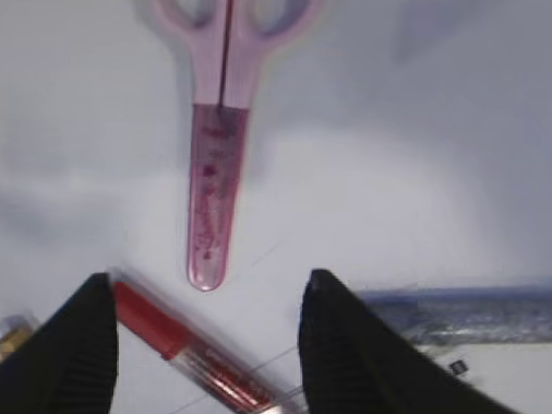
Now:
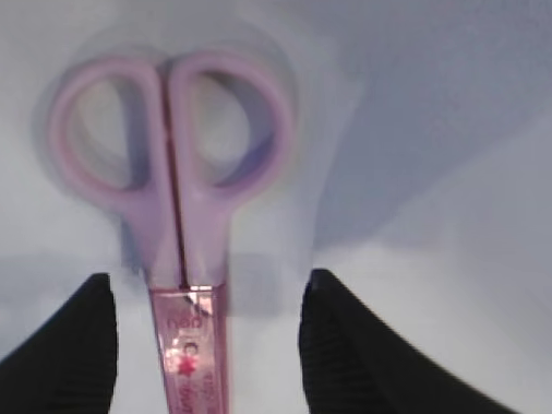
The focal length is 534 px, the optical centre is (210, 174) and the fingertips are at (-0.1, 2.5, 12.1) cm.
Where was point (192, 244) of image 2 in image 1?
[231, 74]
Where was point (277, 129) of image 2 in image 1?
out of view
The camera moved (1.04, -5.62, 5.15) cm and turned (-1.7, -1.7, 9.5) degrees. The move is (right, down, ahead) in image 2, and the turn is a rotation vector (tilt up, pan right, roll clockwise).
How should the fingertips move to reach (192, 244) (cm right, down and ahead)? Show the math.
Same point in image 1: (231, 74)
Lens distortion: small
Without the rotation = (231, 74) rotated by (1.7, 1.7, -9.5) degrees = (229, 54)
Disparity in y = 54 − 244 = -190 px
Pixels from centre = 54 − 174 = -120 px
Depth = (focal length × move down − pixels from centre × move ahead) / disparity = (534 × (-5.62) − (-120) × 5.15) / (-190) = (-3001.08 − (-618)) / (-190) = -2383.08 / (-190) = 12.5 cm
Right of the camera = (x − centre x) × depth / focal length = (192 − 210) × 12.5 / 534 = -0.4 cm
Down from the camera = (y − centre y) × depth / focal length = (244 − 174) × 12.5 / 534 = 1.6 cm
From the fingertips = (right, down, depth) − fingertips = (-0.4, 1.6, 12.5) − (-0.1, 2.5, 12.1) = (-0.3, -0.9, 0.4) cm
If I closed now, would that point be between the fingertips? maybe
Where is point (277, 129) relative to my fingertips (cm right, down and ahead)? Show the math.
Same point in image 1: out of view, so can't triangulate
Estimated depth ≈ 11.7 cm
Right of the camera = (x − centre x) × depth / focal length = (277 − 210) × 11.7 / 534 = 1.5 cm
Down from the camera = (y − centre y) × depth / focal length = (129 − 174) × 11.7 / 534 = -1.0 cm
From the fingertips = (right, down, depth) − fingertips = (1.5, -1.0, 11.7) − (-0.1, 2.5, 12.1) = (1.6, -3.5, -0.4) cm
If I closed now, would that point be between the fingertips? no
